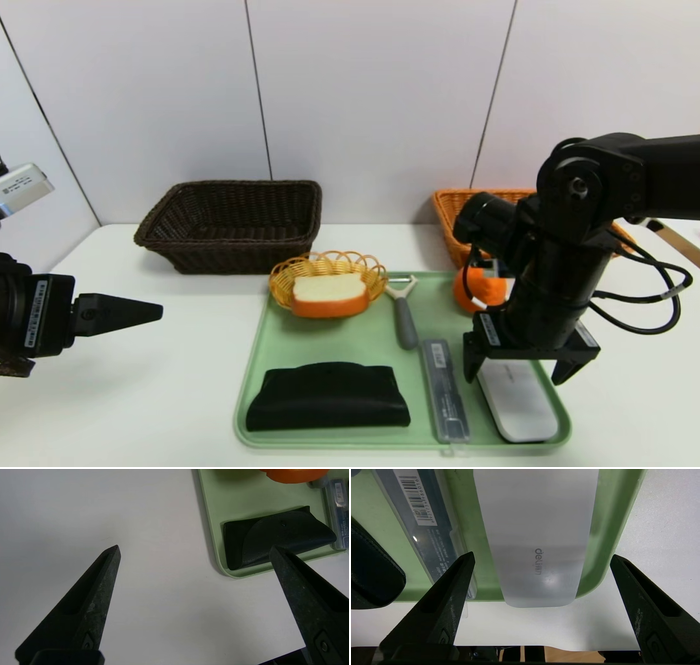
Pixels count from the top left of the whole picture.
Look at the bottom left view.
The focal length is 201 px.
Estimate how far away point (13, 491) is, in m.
0.252
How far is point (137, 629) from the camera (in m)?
0.276
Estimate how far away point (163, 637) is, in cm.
28.3
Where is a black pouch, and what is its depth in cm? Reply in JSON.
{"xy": [275, 535], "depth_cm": 28.4}
